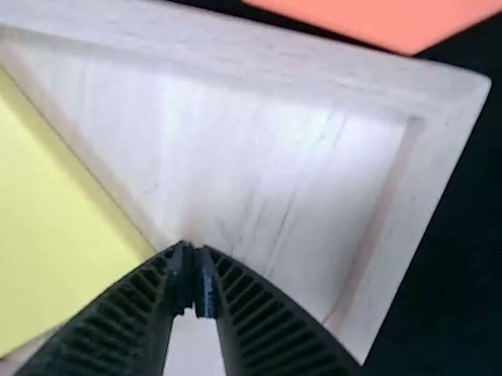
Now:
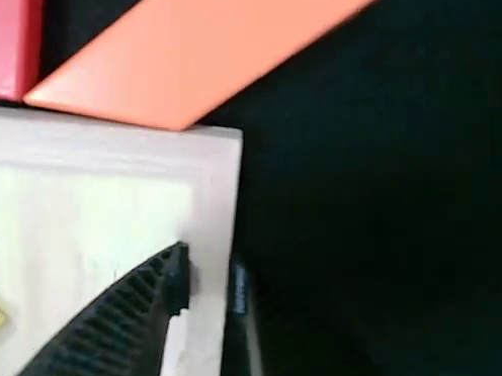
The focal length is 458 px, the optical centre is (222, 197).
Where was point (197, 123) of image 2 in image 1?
[417, 56]
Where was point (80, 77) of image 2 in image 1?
out of view
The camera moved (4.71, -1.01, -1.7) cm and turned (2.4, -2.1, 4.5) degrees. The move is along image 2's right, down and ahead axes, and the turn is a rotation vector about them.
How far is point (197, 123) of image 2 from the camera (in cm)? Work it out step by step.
Same point in image 1: (417, 56)
Lens distortion: small
With the camera's turn undone = (417, 56) rotated by (-2.4, 2.1, -4.5) degrees = (423, 59)
Disparity in x = 423 − 197 = 226 px
Pixels from centre = 423 − 222 = 201 px
Depth = (focal length × move right − pixels from centre × move ahead) / disparity = (458 × 4.71 − 201 × (-1.7)) / 226 = (2157.18 − (-341.7)) / 226 = 2498.88 / 226 = 11.1 cm
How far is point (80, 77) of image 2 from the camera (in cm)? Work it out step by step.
Same point in image 1: out of view, so can't triangulate
Depth by eye ≈ 10.1 cm
